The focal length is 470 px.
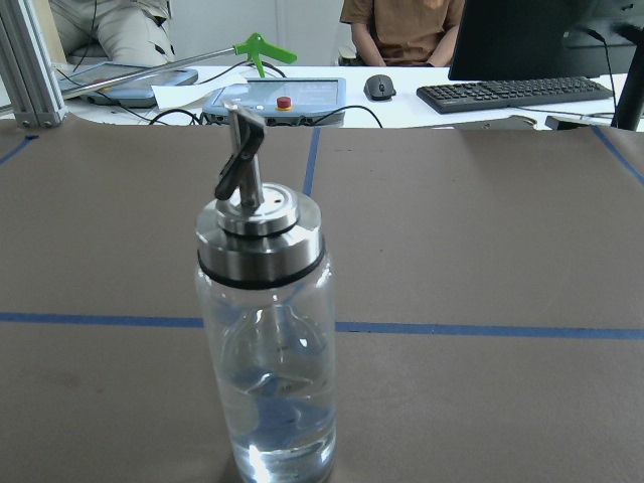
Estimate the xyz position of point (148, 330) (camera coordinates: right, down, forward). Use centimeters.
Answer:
(-13.5, 7.0, 36.0)

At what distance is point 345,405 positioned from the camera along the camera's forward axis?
308mm

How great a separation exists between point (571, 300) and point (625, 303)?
0.044 metres

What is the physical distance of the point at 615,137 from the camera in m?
0.653

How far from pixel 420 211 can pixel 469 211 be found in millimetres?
53

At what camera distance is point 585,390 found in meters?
0.317

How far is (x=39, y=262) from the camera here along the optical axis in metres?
0.429

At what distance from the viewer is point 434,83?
1180 mm

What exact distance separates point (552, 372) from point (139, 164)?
513 mm

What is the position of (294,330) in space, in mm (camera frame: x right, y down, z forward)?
(-12, 37, 189)

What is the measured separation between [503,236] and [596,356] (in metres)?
0.153

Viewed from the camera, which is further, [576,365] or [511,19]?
[511,19]

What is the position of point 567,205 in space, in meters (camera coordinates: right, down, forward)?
(0.269, -0.038, 0.513)

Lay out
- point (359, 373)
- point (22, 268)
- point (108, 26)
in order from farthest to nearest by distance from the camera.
point (108, 26) > point (22, 268) > point (359, 373)

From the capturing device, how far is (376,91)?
1078mm

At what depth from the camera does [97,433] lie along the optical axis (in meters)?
0.289

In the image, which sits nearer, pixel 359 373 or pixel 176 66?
pixel 359 373

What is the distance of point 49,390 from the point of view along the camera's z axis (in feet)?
1.034

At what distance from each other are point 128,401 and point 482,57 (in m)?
0.691

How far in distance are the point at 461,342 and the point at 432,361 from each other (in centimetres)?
3.2

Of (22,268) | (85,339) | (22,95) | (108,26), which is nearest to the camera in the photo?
(85,339)

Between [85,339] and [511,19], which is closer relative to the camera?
[85,339]

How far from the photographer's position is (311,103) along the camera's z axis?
0.982m
